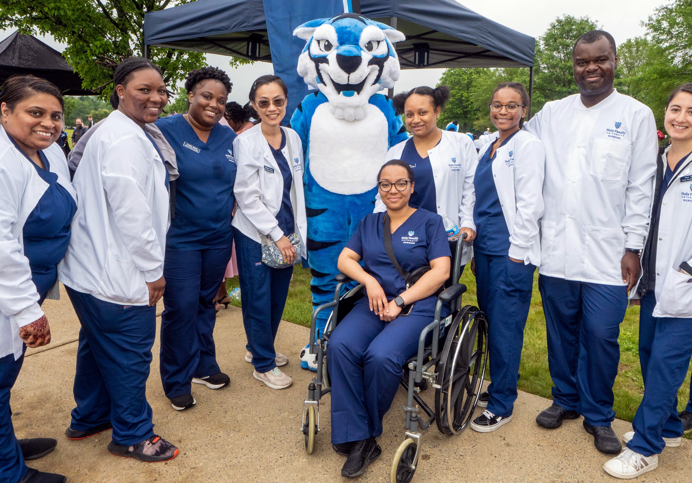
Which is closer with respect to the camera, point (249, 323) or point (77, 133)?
point (249, 323)

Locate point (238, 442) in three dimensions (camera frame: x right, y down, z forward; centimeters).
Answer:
(-53, 98, 261)

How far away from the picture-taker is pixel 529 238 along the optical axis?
2.47 metres

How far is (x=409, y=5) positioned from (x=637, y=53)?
49.0m

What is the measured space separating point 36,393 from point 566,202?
3086 mm

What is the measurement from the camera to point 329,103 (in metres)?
3.24

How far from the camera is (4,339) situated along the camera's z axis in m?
1.97

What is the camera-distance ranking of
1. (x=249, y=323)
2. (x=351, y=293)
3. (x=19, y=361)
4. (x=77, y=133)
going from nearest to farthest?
(x=19, y=361), (x=351, y=293), (x=249, y=323), (x=77, y=133)

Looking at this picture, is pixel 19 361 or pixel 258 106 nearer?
pixel 19 361

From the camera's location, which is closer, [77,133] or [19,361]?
[19,361]

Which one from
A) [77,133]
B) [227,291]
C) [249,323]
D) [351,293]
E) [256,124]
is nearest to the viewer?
[351,293]

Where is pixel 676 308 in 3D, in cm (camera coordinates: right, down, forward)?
(136, 27, 215)

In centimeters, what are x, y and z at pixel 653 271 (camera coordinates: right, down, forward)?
(137, 13, 232)

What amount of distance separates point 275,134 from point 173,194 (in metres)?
0.74

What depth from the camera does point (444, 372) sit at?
2.28 metres

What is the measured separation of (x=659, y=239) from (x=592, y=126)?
0.59 m

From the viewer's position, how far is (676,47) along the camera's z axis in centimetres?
2114

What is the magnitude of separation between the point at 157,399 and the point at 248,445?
0.76 metres

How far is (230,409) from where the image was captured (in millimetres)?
2925

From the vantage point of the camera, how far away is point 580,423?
9.08 feet

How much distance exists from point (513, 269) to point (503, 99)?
0.85 m

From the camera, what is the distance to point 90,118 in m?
15.3

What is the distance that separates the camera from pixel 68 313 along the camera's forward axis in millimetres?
4500
